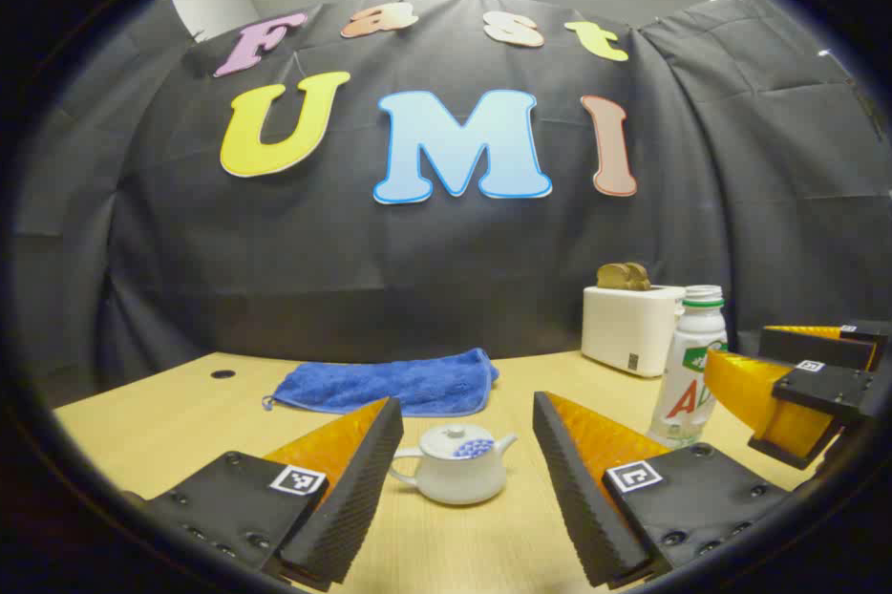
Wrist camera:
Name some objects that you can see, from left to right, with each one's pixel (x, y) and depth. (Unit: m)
1. yellow letter U: [243, 153], 0.527 m
2. blue towel: [456, 385], 0.438 m
3. white teapot: [460, 463], 0.185 m
4. blue letter M: [499, 125], 0.623 m
5. brown letter I: [613, 177], 0.638 m
6. white toaster: [631, 331], 0.447 m

